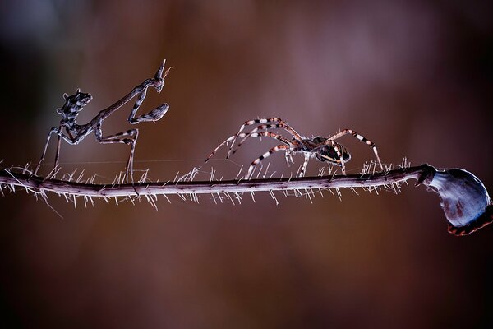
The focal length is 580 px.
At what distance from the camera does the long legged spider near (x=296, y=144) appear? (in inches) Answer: 5.1in
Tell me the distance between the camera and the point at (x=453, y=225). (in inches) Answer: 4.0in
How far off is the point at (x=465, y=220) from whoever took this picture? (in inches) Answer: 3.9in
